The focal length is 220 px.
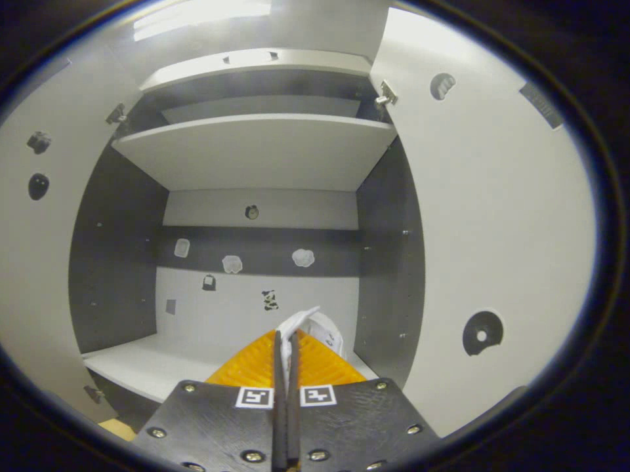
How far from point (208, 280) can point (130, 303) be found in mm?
206

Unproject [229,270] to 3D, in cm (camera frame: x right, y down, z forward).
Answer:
(-19.9, 9.2, 45.3)

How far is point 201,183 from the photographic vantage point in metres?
0.455

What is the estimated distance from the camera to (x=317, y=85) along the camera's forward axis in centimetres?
32.6

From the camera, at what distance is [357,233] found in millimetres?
511

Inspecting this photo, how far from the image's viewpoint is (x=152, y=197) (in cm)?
39.3

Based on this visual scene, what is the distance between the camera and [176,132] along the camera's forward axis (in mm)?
249

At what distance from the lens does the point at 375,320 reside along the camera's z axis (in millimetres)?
347

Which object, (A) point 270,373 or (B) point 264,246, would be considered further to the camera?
(B) point 264,246

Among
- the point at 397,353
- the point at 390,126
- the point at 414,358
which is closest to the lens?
the point at 414,358

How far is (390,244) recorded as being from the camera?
319 mm

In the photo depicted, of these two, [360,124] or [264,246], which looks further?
[264,246]

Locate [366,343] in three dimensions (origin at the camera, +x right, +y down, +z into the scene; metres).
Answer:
(0.113, 0.243, 0.366)

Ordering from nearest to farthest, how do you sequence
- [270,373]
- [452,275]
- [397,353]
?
[270,373], [452,275], [397,353]

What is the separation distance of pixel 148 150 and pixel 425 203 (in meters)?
0.465

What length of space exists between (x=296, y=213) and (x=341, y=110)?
0.313 m

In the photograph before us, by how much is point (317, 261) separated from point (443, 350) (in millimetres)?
370

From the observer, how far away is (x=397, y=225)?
0.298m

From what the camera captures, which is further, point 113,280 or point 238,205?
point 238,205

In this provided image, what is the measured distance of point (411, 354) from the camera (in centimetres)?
19.7

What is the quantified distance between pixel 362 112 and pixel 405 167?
0.230 metres

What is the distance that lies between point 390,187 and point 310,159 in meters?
0.165

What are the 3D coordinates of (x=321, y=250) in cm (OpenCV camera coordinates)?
(1.5, 3.8, 49.4)
